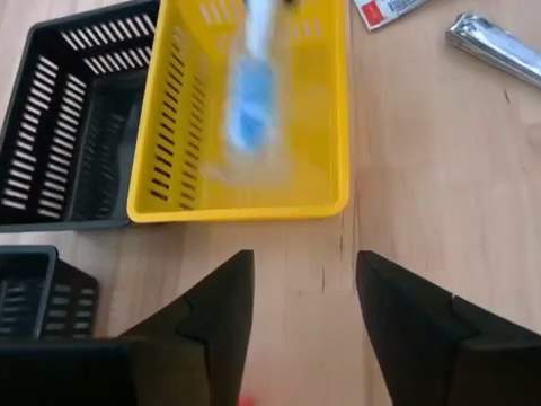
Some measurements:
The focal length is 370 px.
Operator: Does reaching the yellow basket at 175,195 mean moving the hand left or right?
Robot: Left, that's it.
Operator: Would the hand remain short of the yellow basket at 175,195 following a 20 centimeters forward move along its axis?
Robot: Nope.
